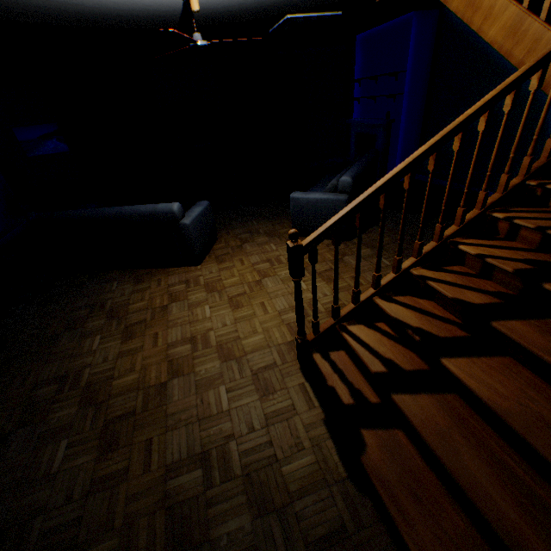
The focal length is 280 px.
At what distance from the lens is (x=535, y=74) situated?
1.86 meters

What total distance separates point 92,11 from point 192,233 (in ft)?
9.44

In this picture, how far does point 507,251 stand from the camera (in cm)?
207

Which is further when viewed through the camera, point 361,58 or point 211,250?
point 361,58

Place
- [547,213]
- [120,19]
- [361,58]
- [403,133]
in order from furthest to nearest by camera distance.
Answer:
1. [361,58]
2. [403,133]
3. [120,19]
4. [547,213]

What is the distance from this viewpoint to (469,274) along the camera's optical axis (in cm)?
219

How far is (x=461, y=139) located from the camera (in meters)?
1.89

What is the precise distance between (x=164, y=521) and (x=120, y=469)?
51 centimetres

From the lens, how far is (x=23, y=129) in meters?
6.87

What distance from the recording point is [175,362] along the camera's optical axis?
8.94ft

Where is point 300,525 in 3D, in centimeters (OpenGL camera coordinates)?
(15, -143, -158)

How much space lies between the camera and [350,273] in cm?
371

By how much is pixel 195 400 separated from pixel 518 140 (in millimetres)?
3260

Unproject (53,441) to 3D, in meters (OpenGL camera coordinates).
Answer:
(-1.74, -1.30, -2.17)

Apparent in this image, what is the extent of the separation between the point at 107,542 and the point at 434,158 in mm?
3161

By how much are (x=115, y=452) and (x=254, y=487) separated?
1088mm

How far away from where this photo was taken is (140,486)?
1835 millimetres

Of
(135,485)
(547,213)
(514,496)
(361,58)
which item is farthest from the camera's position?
(361,58)

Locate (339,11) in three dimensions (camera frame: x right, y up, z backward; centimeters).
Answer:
(109, 449, -469)

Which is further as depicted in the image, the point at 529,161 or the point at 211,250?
the point at 211,250

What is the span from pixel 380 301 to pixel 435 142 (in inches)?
47.9

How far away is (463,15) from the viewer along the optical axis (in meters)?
3.02
